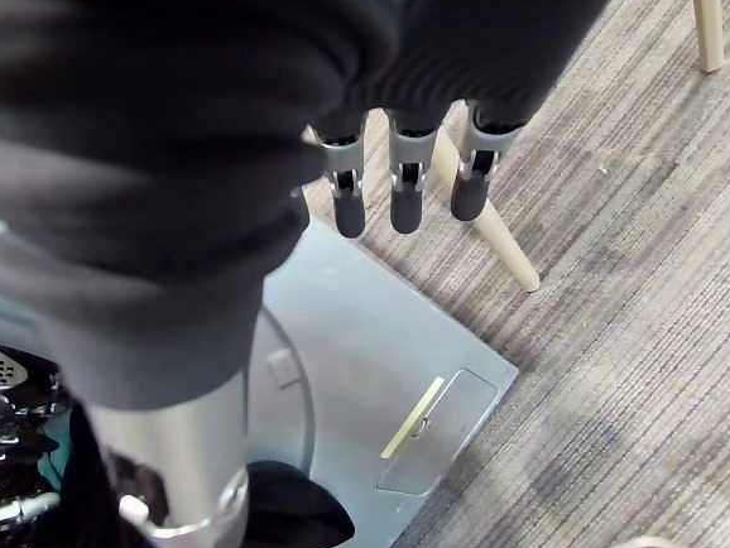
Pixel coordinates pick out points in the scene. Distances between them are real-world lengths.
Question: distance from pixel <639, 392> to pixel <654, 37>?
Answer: 472 millimeters

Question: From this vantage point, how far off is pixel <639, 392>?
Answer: 380 millimeters

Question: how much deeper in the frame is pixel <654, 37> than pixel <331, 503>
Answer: 243 millimeters

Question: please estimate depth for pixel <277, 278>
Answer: 221 millimeters

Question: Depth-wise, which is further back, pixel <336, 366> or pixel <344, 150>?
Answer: pixel <336, 366>

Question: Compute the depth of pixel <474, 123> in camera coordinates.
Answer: 121 millimeters

